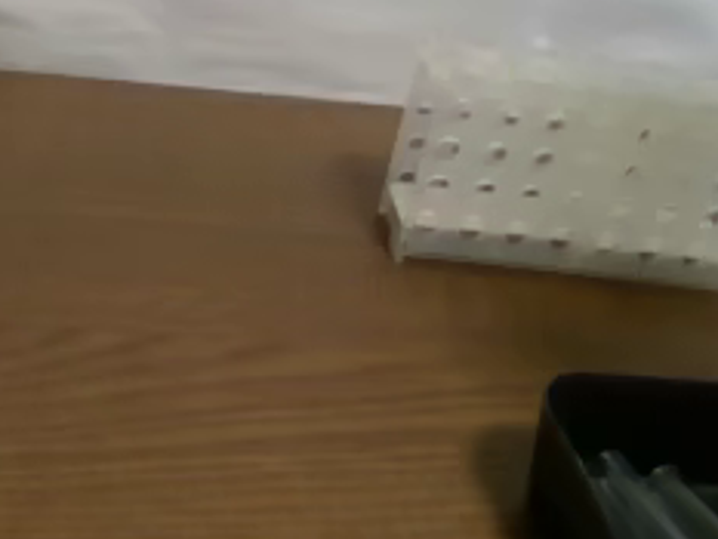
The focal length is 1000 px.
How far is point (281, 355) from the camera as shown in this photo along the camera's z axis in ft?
1.35

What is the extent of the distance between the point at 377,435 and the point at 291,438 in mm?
34

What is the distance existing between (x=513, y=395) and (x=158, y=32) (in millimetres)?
322

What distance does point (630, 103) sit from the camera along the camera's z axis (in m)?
0.48

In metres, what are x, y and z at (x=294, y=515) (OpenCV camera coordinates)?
(-0.023, 0.082, 0.338)

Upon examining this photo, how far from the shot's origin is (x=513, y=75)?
0.47 m

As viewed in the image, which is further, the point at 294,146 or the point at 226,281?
the point at 294,146

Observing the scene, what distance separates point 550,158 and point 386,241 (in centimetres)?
8.6

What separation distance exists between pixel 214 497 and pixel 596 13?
0.45 m

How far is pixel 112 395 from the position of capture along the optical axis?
0.36m

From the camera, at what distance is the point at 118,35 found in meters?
0.60

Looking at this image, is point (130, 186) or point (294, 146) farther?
point (294, 146)

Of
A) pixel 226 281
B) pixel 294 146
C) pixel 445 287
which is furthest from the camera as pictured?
pixel 294 146

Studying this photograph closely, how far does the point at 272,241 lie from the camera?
1.597 ft

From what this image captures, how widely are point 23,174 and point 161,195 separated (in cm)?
7.2

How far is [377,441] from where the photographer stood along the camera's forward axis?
38.0cm

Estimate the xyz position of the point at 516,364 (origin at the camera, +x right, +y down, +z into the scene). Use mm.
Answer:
(63, 40, 444)

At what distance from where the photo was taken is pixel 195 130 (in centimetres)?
56.9

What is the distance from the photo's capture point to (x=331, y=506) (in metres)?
0.35

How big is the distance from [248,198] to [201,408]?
171 millimetres

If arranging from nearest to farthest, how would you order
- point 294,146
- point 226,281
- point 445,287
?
point 226,281 → point 445,287 → point 294,146

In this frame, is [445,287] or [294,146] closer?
[445,287]

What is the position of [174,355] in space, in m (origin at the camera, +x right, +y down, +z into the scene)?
(-0.074, 0.035, 0.393)
